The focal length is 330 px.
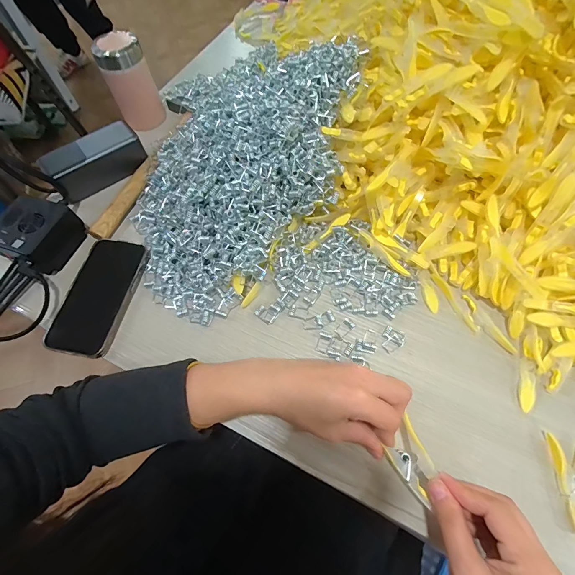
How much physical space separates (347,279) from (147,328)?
240 millimetres

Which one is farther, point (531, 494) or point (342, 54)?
point (342, 54)

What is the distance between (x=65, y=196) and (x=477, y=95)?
522mm

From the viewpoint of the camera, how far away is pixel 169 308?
382mm

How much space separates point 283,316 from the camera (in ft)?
1.237

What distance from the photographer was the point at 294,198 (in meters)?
0.398

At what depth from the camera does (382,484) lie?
0.300 m

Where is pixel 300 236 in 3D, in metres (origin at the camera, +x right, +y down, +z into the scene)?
(0.016, -0.064, 0.412)

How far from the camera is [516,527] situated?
22.7 centimetres

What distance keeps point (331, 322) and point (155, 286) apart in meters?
0.214

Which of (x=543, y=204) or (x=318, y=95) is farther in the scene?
(x=318, y=95)

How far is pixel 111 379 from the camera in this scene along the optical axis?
30.9 cm

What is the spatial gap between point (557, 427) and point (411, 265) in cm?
21.3

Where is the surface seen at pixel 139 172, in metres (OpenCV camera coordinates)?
(-0.211, -0.164, 0.470)

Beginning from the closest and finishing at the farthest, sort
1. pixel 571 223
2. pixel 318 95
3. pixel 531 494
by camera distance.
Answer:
pixel 531 494 → pixel 571 223 → pixel 318 95

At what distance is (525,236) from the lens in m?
0.361

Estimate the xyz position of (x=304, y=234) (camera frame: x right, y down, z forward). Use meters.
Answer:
(0.021, -0.067, 0.413)

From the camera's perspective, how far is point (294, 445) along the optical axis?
31.9 cm

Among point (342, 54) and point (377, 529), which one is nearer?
point (377, 529)

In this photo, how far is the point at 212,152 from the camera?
39.0 cm

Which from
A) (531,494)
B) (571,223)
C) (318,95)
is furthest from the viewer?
(318,95)

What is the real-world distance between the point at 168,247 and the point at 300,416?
0.853ft

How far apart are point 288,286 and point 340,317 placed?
0.071m
